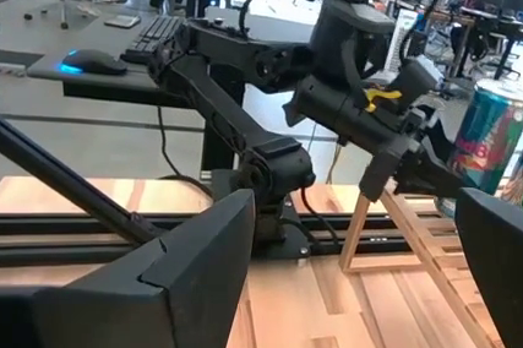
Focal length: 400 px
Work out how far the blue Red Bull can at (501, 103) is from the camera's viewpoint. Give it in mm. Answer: 357 millimetres
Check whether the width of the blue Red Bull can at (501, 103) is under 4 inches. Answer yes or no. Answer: Yes
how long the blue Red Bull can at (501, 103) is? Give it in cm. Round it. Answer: 10 centimetres
